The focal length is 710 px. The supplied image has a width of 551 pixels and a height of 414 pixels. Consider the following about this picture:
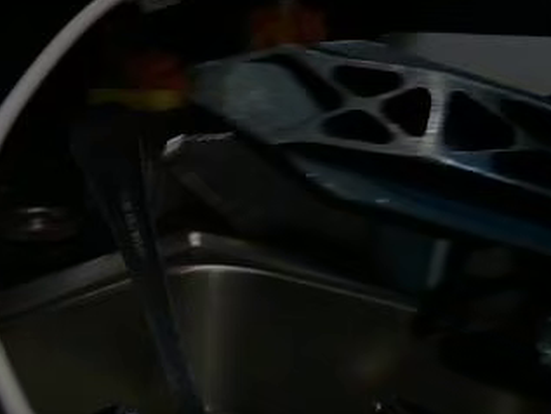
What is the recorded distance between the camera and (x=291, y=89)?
109mm

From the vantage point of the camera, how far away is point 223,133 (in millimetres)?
109

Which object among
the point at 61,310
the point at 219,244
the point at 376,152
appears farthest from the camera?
the point at 219,244

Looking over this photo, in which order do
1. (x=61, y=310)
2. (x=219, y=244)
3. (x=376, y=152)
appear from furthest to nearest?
(x=219, y=244) → (x=61, y=310) → (x=376, y=152)

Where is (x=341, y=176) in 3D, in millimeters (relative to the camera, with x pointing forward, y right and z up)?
(108, 10, 4)

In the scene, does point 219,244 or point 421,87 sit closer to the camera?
point 421,87

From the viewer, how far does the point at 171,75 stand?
64.0 cm

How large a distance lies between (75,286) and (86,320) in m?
0.03

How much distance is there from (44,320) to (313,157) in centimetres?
43.5

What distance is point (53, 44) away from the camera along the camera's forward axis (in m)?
0.41

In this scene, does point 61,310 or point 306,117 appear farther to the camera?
point 61,310

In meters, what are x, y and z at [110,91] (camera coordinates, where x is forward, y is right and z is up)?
(0.626, -0.146, 0.102)

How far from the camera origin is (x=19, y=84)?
0.40 metres

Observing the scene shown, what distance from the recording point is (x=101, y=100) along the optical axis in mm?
626

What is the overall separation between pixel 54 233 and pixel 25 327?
103mm

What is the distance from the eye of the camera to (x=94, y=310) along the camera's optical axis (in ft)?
1.76

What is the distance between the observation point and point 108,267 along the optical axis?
0.56 metres

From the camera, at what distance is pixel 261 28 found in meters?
0.68

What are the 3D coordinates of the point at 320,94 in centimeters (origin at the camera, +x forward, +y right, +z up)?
(10.8, 0.6, 1.6)

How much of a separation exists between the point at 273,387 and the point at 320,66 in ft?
1.80

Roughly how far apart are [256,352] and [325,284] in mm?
88

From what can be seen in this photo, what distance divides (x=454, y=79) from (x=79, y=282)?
1.532ft
